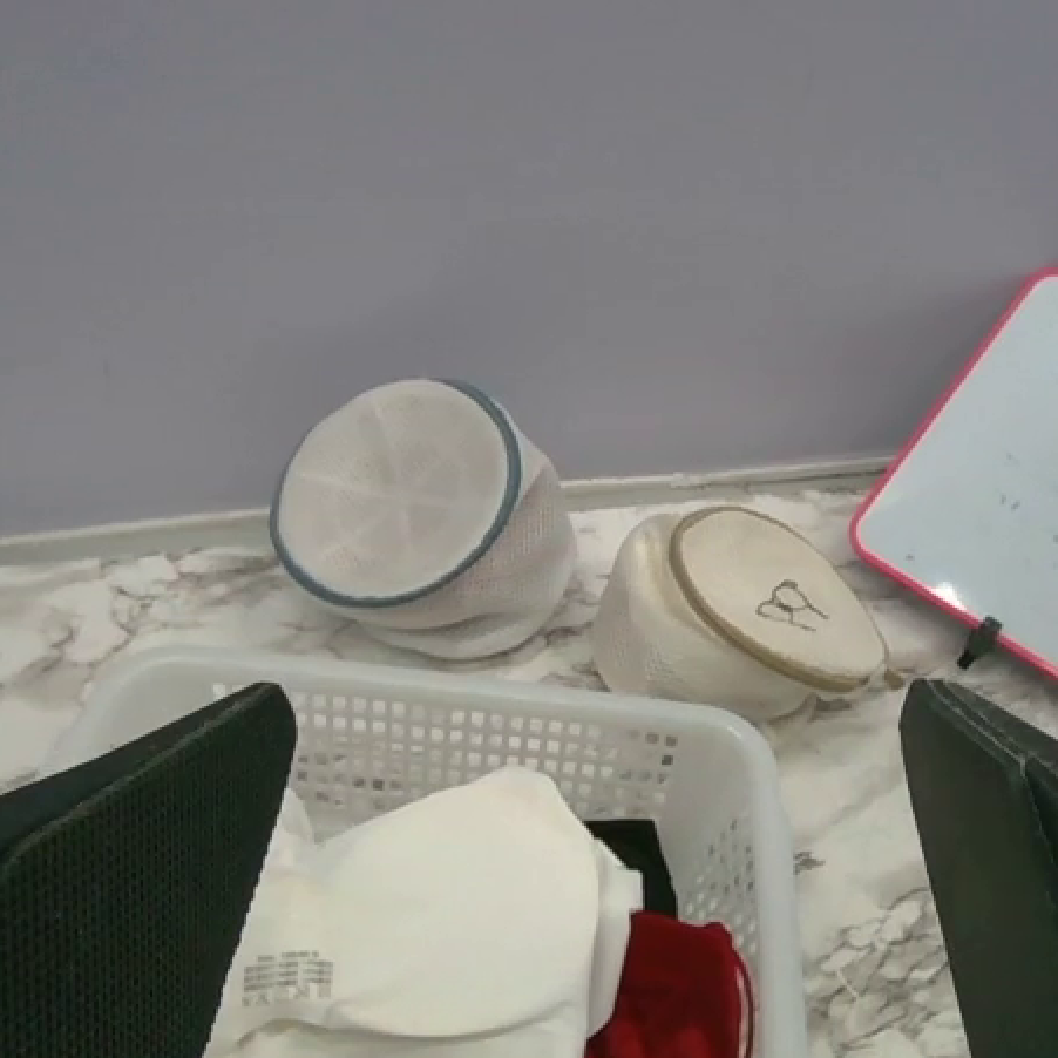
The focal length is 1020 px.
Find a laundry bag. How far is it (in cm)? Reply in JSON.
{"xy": [418, 514], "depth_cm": 62.8}
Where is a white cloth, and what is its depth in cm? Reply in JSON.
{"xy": [439, 927], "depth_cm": 44.9}
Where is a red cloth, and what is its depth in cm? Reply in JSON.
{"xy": [674, 1042], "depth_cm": 45.8}
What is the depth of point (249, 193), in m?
0.60
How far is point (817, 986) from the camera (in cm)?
55.7
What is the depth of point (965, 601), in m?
0.73
